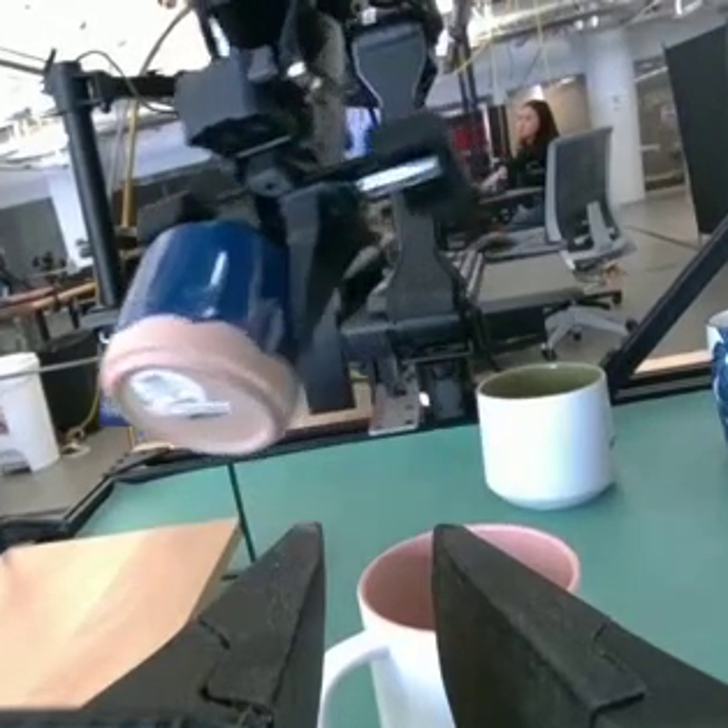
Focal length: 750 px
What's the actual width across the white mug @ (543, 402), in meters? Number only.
0.095
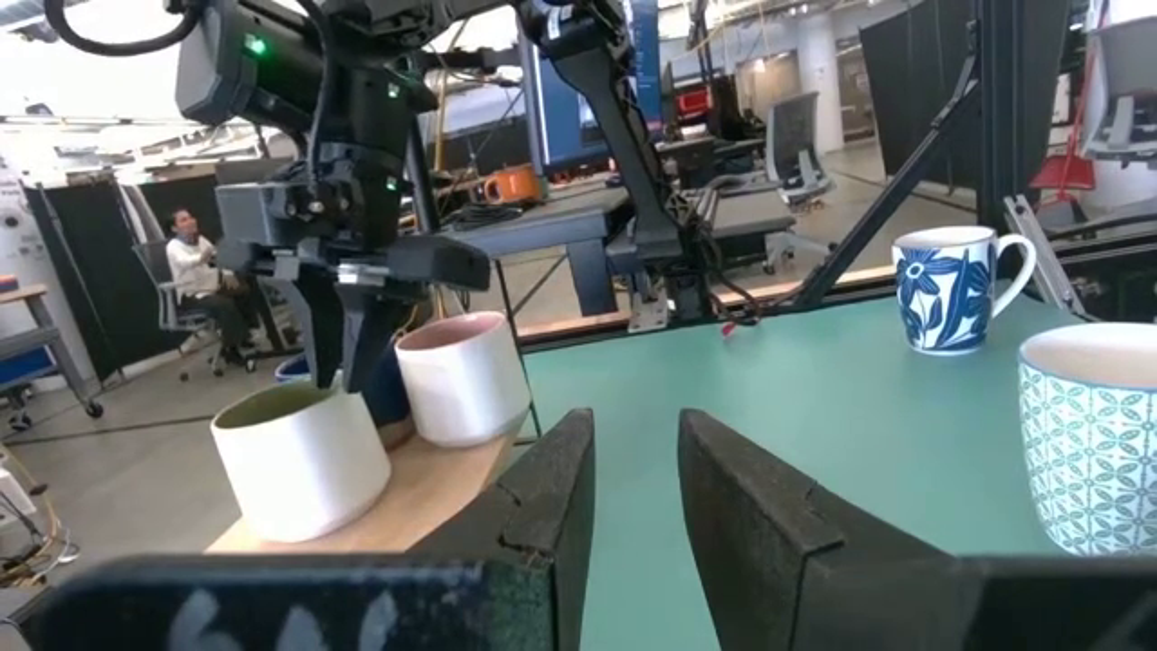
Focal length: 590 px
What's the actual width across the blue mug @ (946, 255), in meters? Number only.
0.125
